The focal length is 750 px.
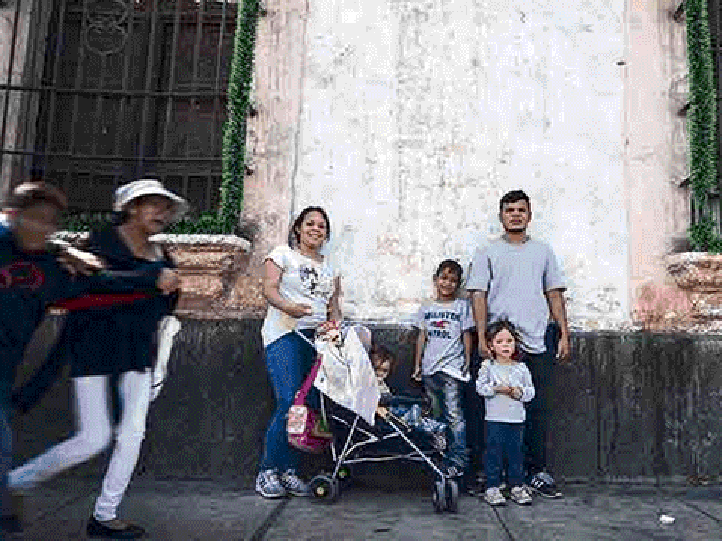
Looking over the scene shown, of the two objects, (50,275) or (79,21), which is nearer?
(50,275)

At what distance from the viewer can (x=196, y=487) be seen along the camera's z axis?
467 centimetres

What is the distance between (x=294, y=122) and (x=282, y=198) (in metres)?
0.53

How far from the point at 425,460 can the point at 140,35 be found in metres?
3.74

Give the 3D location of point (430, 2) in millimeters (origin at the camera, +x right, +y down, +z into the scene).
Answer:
(491, -1895, 5292)

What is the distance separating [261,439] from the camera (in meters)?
4.87

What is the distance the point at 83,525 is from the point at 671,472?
11.4ft

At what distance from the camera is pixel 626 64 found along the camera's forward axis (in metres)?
5.21

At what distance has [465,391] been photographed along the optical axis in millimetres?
4668

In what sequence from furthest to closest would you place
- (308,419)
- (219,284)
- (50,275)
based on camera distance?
(219,284) → (308,419) → (50,275)

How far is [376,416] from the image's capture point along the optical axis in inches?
166

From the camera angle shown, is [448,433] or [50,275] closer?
[50,275]

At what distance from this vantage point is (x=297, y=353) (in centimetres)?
451

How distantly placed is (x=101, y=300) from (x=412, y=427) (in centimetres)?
182

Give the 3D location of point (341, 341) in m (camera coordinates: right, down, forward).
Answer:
(-0.11, 0.40, 4.25)

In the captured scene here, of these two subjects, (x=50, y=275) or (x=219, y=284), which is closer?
(x=50, y=275)

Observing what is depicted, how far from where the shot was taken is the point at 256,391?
4.93 metres

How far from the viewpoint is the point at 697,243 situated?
490 cm

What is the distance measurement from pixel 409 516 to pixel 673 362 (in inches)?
83.5

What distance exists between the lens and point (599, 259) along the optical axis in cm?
504

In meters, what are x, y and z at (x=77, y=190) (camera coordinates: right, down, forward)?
(-2.01, -0.57, 5.49)

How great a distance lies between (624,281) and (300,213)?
2.25 m

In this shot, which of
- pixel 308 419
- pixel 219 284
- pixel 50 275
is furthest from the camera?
pixel 219 284
